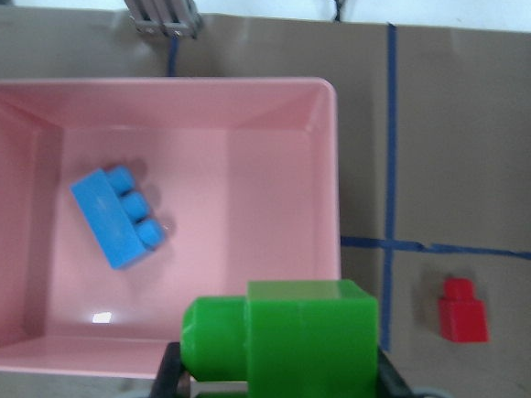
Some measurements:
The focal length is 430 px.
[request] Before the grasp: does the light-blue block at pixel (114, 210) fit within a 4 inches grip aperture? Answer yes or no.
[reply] yes
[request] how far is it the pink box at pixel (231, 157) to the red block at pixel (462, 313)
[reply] 10.6 inches
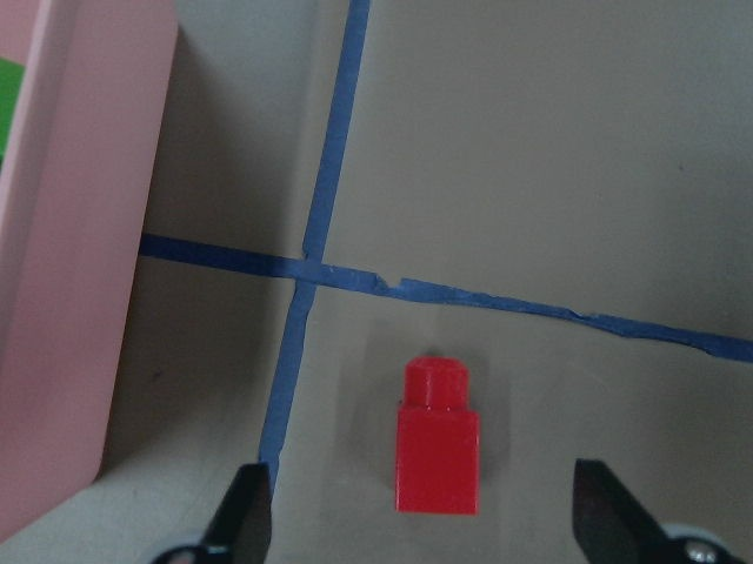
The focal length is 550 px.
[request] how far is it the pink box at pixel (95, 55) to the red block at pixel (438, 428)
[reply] 6.9 inches
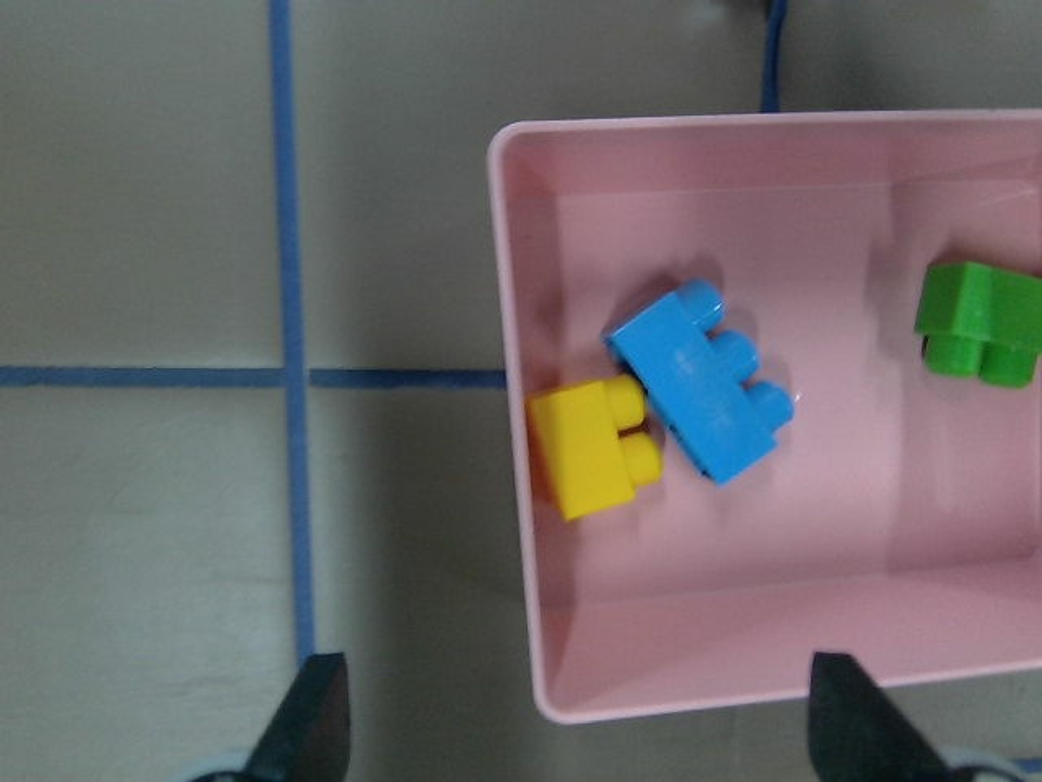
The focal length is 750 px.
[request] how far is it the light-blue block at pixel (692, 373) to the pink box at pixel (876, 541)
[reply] 6.3 inches
